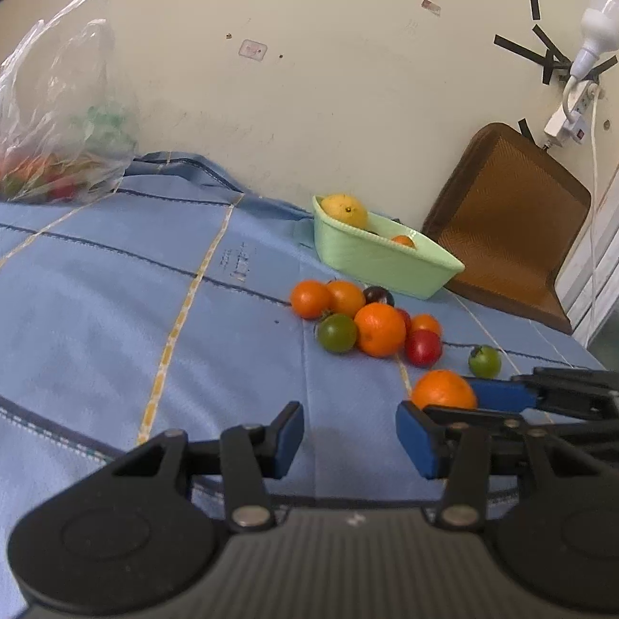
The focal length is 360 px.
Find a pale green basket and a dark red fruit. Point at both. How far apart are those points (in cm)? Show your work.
Pale green basket: pixel (355, 252), depth ≈ 34.1 cm
Dark red fruit: pixel (422, 344), depth ≈ 25.9 cm
Offset in the image plane ≈ 9.9 cm
Depth offset = 34.1 - 25.9 = 8.2 cm
Straight-line distance = √(offset in the image plane² + depth offset²) = √(9.9² + 8.2²) = 12.9 cm
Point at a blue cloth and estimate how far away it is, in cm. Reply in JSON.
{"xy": [67, 329], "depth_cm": 14.8}
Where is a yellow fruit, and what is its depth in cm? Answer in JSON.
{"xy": [342, 207], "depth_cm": 41.6}
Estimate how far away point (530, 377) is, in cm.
18.8
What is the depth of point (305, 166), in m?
0.462
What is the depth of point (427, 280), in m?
0.374
